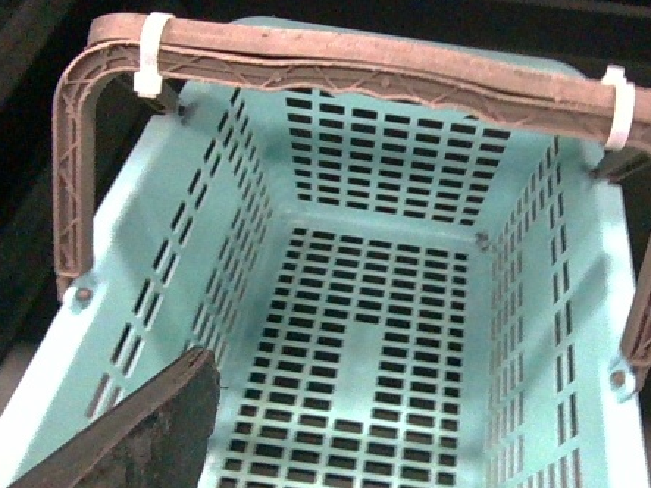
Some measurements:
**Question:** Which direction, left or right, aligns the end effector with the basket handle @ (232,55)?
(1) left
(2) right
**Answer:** 1

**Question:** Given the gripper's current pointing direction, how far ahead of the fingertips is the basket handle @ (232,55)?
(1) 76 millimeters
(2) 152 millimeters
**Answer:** 2

